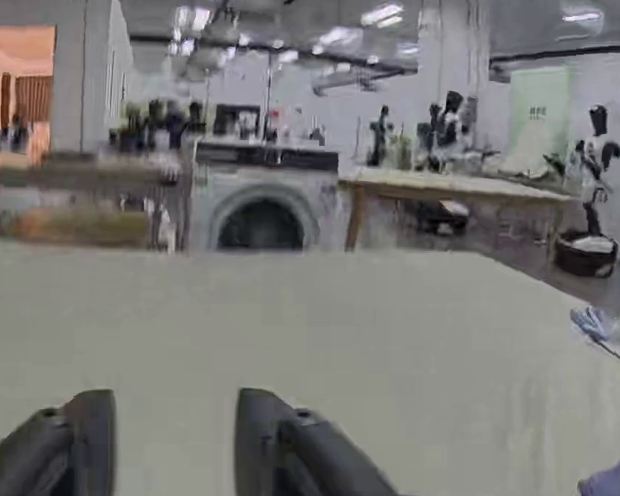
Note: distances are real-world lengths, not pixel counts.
Distance between the point at 409,315 and the point at 336,195 please Answer: 0.91 m
camera to the point at 472,2 distance pls Answer: 6.20 m
From the point at 523,95, how far is the point at 177,35? Answer: 6.53 m
